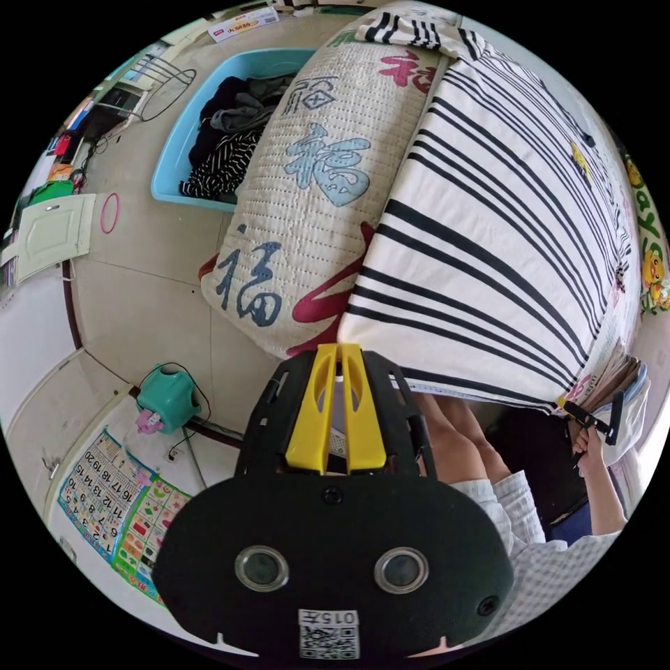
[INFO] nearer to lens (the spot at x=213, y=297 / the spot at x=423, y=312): spot at x=423, y=312
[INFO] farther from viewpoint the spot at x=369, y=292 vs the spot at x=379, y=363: spot at x=369, y=292
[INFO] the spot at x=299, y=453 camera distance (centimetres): 6.4
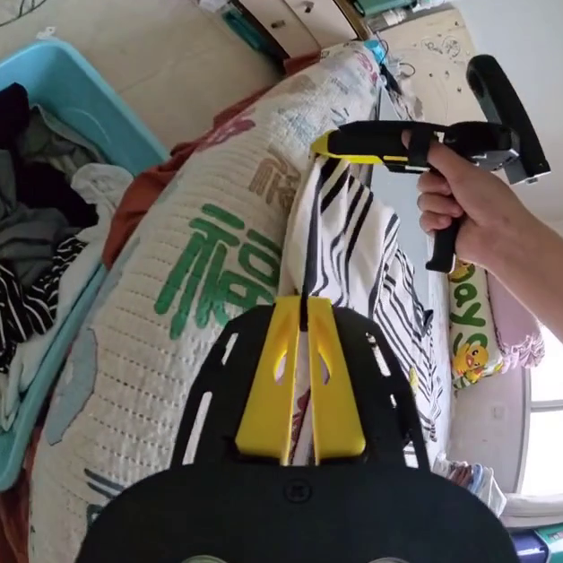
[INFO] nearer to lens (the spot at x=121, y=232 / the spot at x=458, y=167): spot at x=458, y=167
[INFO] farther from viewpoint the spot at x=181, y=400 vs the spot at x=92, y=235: spot at x=92, y=235
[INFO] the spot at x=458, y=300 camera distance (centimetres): 129.5
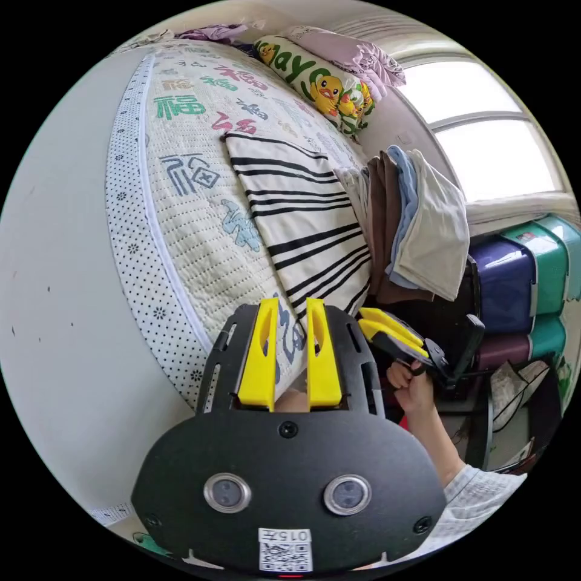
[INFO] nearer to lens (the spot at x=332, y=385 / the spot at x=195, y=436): spot at x=195, y=436
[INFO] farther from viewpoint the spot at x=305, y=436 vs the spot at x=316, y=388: spot at x=316, y=388
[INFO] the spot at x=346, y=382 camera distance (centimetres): 6.6
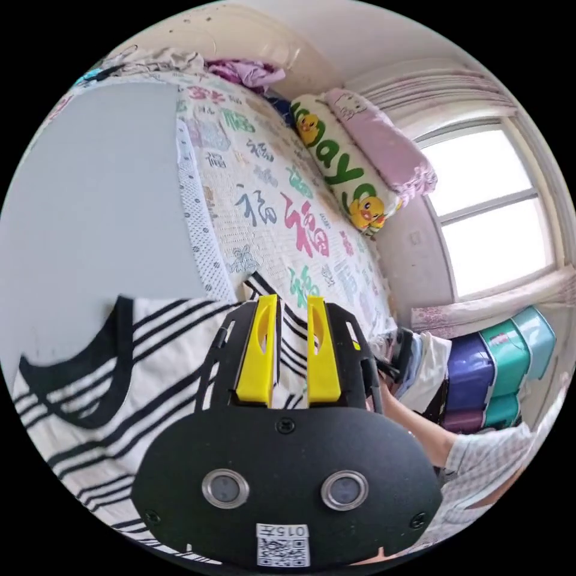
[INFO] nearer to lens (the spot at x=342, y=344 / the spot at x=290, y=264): spot at x=342, y=344
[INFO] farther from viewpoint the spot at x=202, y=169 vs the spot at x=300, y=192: spot at x=300, y=192
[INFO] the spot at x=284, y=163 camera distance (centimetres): 54.5
